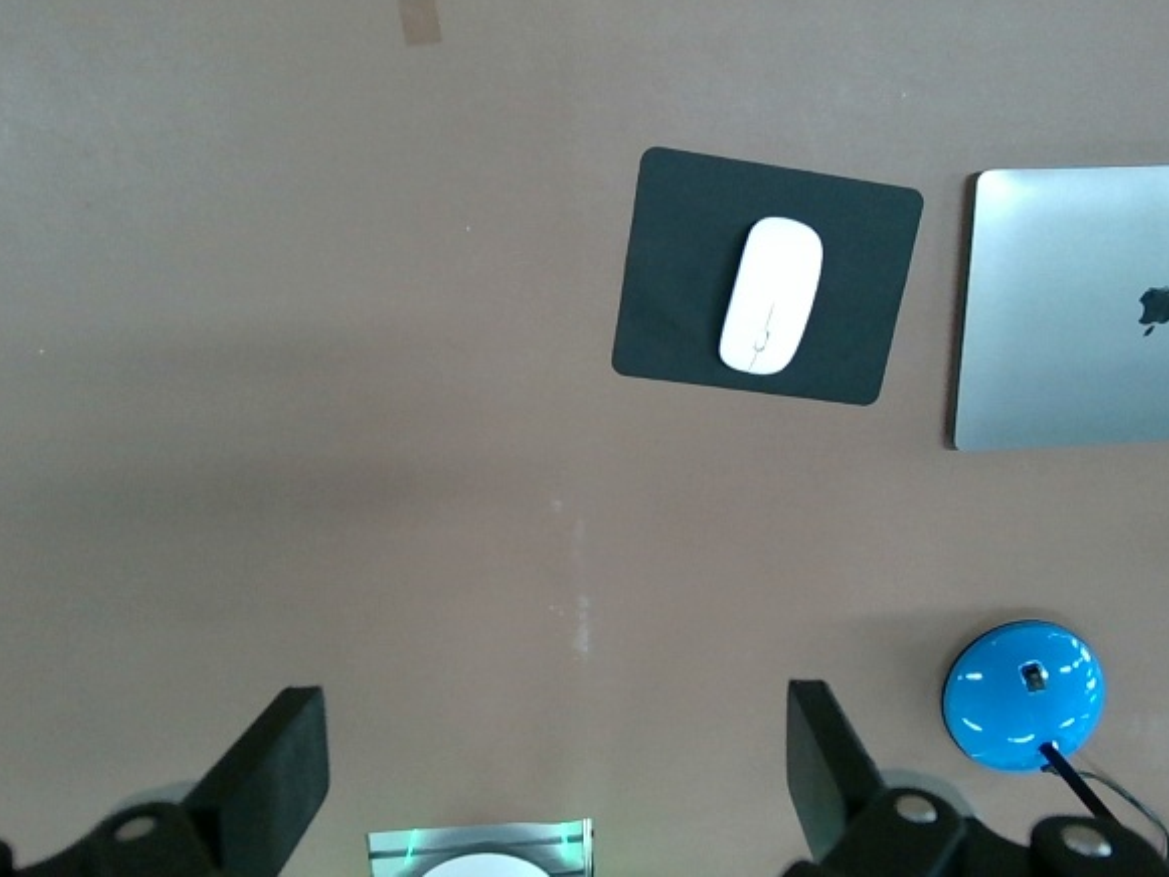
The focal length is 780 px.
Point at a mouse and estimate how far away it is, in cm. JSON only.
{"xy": [779, 268], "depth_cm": 54.8}
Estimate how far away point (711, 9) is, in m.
0.51
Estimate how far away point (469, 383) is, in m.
0.57
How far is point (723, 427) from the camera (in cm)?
59.1
